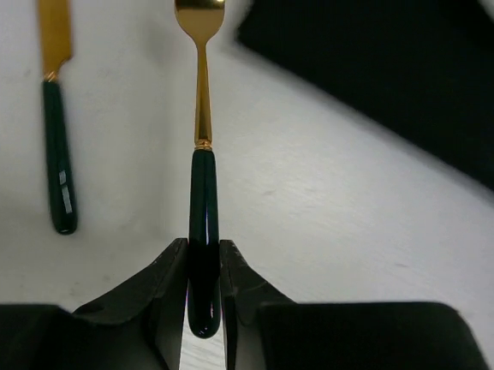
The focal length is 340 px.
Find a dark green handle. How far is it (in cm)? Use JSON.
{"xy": [59, 169], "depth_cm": 18.0}
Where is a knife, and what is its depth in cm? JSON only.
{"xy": [53, 12], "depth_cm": 17.8}
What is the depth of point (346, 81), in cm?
20.1
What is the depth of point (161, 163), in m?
0.197
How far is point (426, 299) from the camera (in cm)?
24.4
